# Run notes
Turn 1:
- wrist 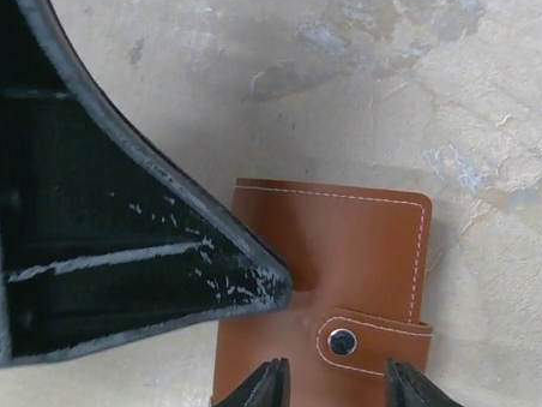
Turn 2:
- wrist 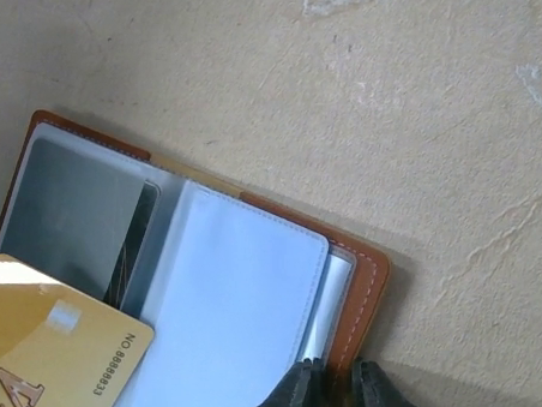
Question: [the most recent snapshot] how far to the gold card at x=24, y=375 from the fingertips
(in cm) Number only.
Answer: 10.5

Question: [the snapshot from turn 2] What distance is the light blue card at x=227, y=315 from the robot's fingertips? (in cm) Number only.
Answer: 3.9

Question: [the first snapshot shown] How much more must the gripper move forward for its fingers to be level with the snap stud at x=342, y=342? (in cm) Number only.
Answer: 1.9

